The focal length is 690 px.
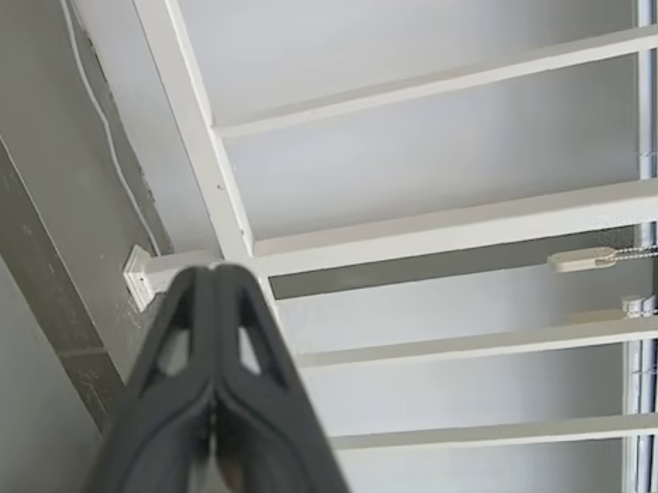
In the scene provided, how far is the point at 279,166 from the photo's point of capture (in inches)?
44.17

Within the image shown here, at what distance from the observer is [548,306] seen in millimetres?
1205

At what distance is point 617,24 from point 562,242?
29.9cm

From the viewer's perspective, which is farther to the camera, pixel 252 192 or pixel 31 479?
pixel 252 192

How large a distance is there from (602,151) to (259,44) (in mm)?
531

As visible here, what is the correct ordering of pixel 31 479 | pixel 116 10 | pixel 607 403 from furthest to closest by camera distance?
pixel 607 403 → pixel 116 10 → pixel 31 479

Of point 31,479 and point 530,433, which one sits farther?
point 530,433

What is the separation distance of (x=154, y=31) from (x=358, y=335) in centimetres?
69.3

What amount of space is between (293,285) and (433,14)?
18.39 inches

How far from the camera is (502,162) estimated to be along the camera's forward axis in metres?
1.122

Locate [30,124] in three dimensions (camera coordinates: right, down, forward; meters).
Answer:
(-0.334, -0.140, 0.731)

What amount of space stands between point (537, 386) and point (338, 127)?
1.843 feet

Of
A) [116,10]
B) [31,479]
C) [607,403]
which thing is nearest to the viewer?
[31,479]

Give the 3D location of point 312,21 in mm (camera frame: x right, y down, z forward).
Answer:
(-25, -320, 992)

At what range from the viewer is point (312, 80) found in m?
1.039

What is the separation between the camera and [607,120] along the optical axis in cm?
108.2

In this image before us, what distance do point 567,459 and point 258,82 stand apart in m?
0.825

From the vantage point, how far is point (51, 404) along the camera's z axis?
811 millimetres

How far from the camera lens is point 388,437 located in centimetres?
113.2

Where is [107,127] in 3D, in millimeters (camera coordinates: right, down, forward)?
(-316, -174, 955)

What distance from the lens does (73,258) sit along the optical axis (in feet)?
2.582

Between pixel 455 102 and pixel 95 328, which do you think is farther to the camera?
pixel 455 102

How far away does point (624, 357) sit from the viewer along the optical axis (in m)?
1.077
